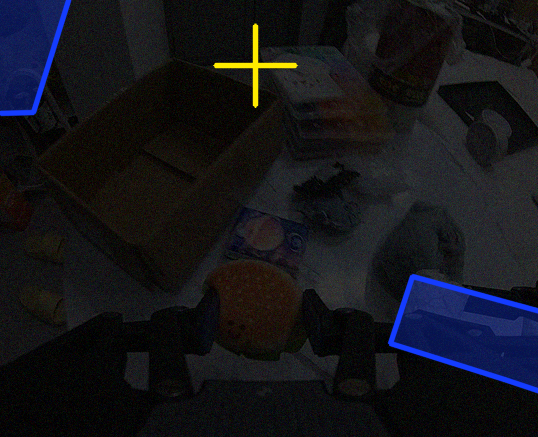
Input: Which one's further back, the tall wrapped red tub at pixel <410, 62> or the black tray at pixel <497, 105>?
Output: The black tray
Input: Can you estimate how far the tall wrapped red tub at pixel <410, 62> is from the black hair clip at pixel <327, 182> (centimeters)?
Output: Approx. 20.1 cm
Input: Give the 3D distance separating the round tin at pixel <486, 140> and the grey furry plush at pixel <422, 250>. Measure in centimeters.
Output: Approx. 76.7 cm
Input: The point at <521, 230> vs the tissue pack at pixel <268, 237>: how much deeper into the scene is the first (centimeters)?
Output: Approx. 37.2 cm
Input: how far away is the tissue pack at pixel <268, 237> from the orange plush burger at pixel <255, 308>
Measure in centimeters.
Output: Approx. 15.2 cm
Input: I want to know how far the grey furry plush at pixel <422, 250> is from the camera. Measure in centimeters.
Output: Approx. 24.8 cm
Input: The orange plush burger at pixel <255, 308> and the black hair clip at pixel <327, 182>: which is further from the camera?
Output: The black hair clip
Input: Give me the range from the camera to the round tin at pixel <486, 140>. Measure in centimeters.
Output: Approx. 74.9 cm
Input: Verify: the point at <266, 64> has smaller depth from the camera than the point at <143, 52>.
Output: Yes
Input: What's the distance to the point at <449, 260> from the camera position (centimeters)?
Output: Approx. 25.8 cm
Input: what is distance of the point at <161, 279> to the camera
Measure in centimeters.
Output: Approx. 24.0 cm
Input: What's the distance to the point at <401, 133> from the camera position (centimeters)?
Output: Approx. 43.3 cm
